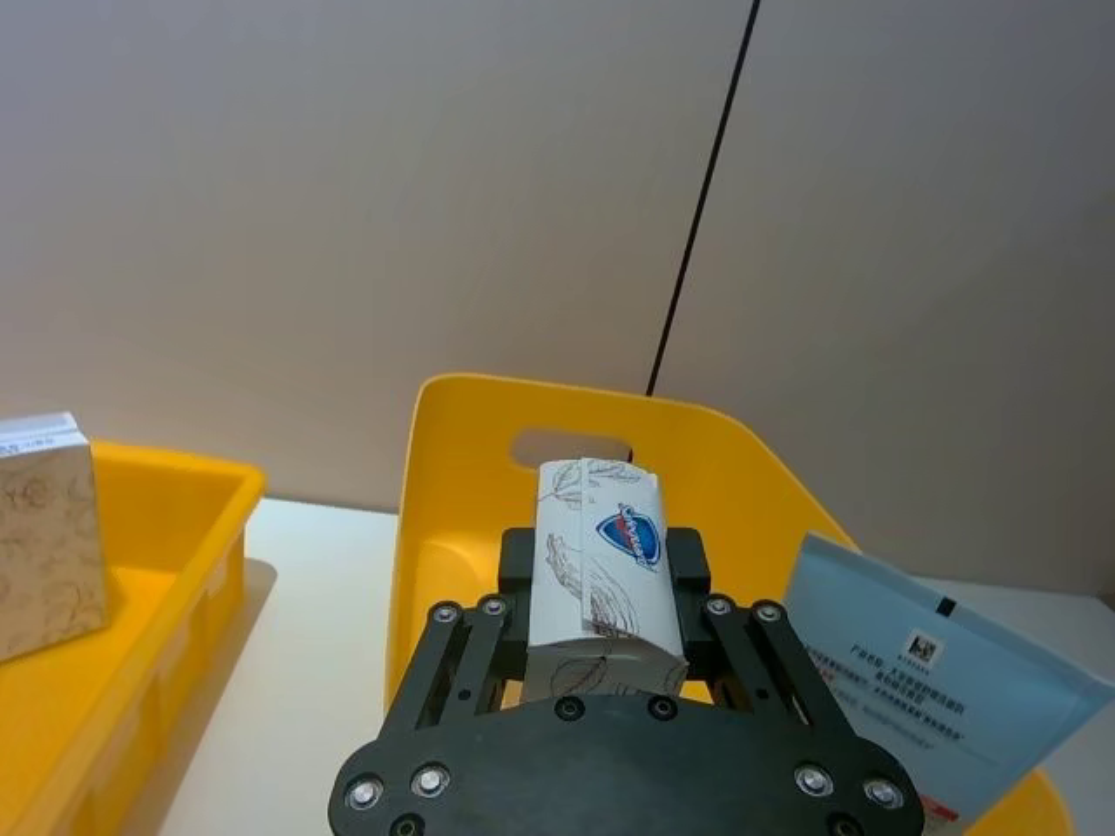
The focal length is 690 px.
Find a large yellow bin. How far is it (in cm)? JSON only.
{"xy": [729, 488], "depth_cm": 42.6}
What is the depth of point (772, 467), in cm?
38.7
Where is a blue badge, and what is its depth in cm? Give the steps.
Pixel: (629, 530)
Endpoints: (611, 518), (659, 552)
Span in pixels = sqrt((659 - 611)**2 + (552 - 518)**2) = 59 px
Actual span ~ 1.4 cm
Depth = focal length * actual span / span in pixels = 690 * 1.4 / 59 = 16.4 cm
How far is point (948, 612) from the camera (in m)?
0.164
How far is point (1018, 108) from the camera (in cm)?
38.8
